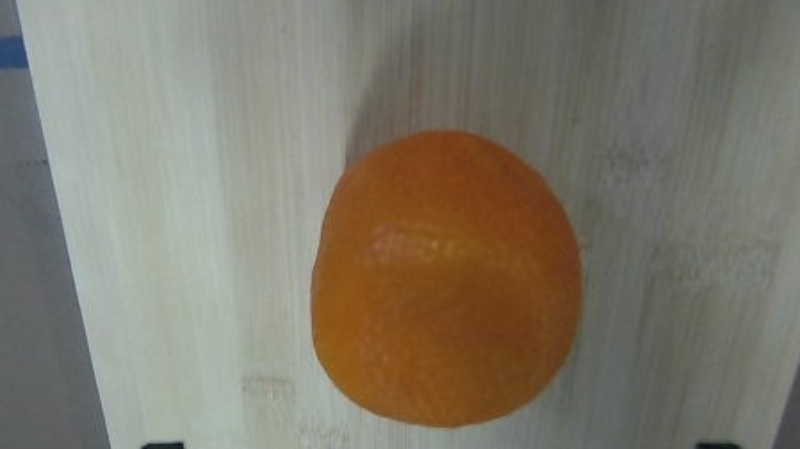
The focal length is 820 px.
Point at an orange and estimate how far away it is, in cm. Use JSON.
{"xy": [446, 291], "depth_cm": 18.0}
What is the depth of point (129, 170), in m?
0.229
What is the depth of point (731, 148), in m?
0.213
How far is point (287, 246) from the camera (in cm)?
23.9
